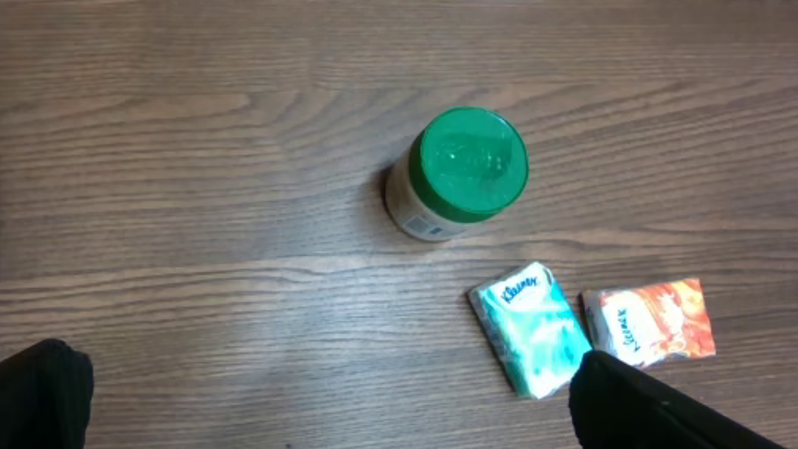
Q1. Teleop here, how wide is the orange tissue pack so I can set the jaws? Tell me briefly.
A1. Close to 4.8 centimeters.

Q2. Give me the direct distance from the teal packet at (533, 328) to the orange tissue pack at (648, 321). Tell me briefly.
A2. Close to 8.0 centimeters.

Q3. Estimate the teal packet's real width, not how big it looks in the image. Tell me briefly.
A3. About 5.6 centimeters.

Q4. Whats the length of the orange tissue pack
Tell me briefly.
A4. Around 7.8 centimeters, longest side.

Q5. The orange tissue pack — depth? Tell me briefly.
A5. It's about 33.4 centimeters away.

